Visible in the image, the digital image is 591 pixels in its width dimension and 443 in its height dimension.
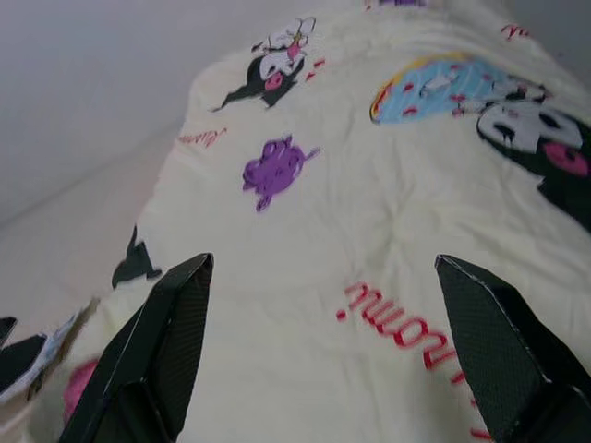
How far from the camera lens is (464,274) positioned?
9.6cm

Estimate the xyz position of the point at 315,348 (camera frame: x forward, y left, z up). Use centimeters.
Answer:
(26.4, -1.4, -9.4)

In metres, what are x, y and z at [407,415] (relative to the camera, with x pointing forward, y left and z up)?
(0.203, -0.061, -0.109)

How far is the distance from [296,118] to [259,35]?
17.25 inches

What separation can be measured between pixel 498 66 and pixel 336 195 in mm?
230

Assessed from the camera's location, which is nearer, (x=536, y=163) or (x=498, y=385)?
(x=498, y=385)

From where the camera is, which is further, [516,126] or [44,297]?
[44,297]

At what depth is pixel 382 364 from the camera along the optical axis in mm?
230

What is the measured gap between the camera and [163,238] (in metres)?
0.498

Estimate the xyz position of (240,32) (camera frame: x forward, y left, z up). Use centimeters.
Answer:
(84.7, 12.2, 40.9)

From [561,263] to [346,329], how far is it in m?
0.138

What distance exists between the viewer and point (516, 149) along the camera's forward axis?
0.983 ft

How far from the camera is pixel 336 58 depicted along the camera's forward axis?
591 mm

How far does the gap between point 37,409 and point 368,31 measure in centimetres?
65.2

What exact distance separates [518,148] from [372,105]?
0.572ft

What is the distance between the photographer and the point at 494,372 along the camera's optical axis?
0.262 feet

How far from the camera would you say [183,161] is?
0.634m

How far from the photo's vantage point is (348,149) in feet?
1.313

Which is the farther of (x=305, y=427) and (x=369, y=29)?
(x=369, y=29)

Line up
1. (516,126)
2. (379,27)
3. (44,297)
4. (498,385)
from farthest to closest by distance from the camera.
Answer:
(44,297) → (379,27) → (516,126) → (498,385)

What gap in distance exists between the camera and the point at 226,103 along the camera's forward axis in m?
0.721

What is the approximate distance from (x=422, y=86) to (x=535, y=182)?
17.5 centimetres

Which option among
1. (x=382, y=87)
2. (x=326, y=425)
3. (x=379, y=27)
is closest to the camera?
(x=326, y=425)
